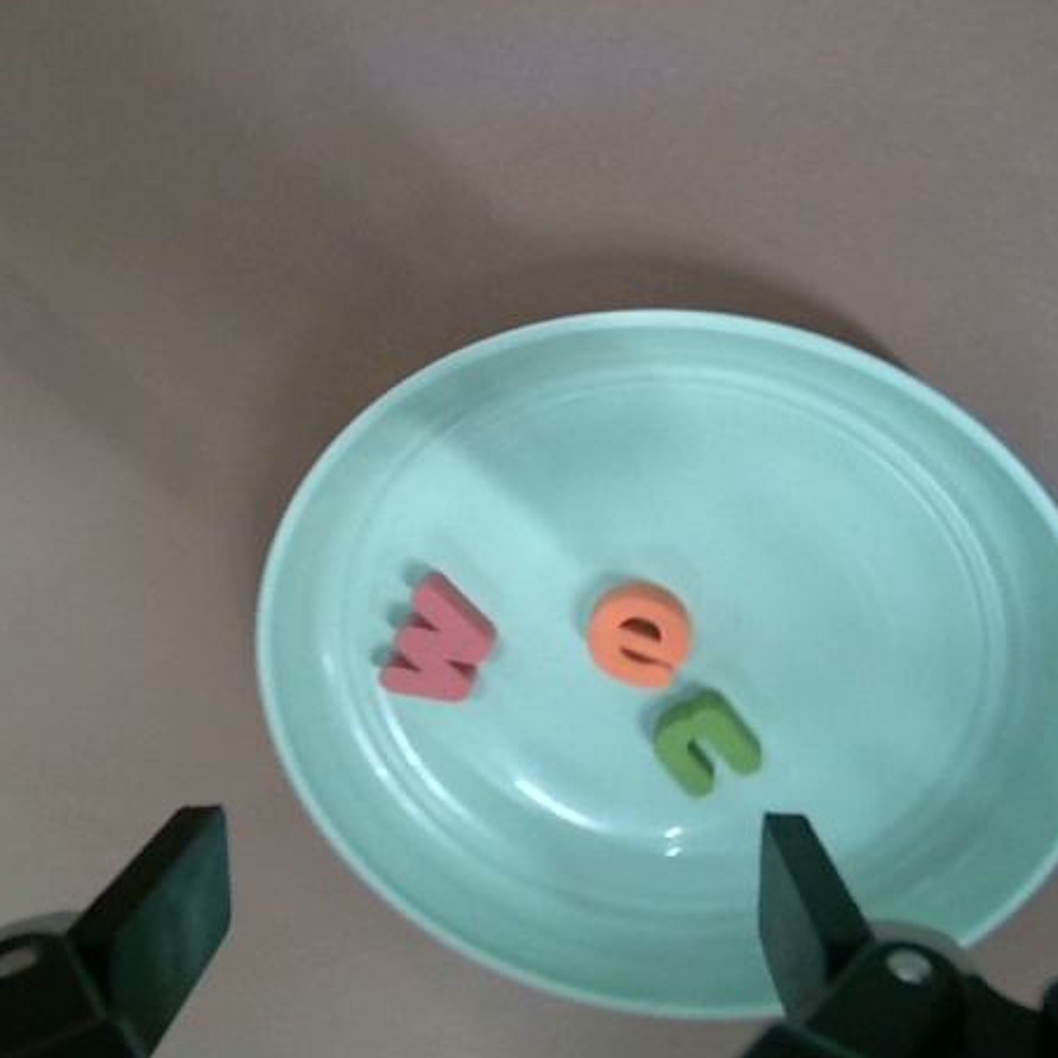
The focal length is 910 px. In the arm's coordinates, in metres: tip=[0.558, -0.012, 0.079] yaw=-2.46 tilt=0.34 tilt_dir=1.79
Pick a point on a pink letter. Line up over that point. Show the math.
Pink letter: at (444, 639)
Spot straight below the gripper: (561, 620)
Gap right in the image ≈ -0.029 m
Gap up in the image ≈ -0.004 m
Image right, in the arm's axes = (cos(yaw), sin(yaw)) = (cos(-2.46), sin(-2.46)) = (-0.777, -0.630)
Image up, in the arm's axes = (-sin(yaw), cos(yaw)) = (0.630, -0.777)
Move = gap right × image right + gap up × image up = -0.029 × (-0.777, -0.630) + (-0.004) × (0.630, -0.777) = (0.020, 0.021) m
Target = tip + move = (0.558, -0.012) + (0.020, 0.021) = (0.578, 0.009) m
Length of the move = √(0.020² + 0.021²) = 0.029 m
Lined up before moving (within 0.02 m)? 0.029 ≥ 0.02, so no
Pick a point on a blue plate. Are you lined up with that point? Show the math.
Blue plate: at (887, 592)
Spot straight below the gripper: (561, 620)
Gap right in the image ≈ 0.078 m
Gap up in the image ≈ 0.015 m
Image right, in the arm's axes = (cos(yaw), sin(yaw)) = (cos(-2.46), sin(-2.46)) = (-0.777, -0.630)
Image up, in the arm's axes = (-sin(yaw), cos(yaw)) = (0.630, -0.777)
Move = gap right × image right + gap up × image up = 0.078 × (-0.777, -0.630) + 0.015 × (0.630, -0.777) = (-0.051, -0.061) m
Target = tip + move = (0.558, -0.012) + (-0.051, -0.061) = (0.507, -0.073) m
Length of the move = √((-0.051)² + (-0.061)²) = 0.080 m
Lined up (within 0.02 m)? 0.080 ≥ 0.02, so no
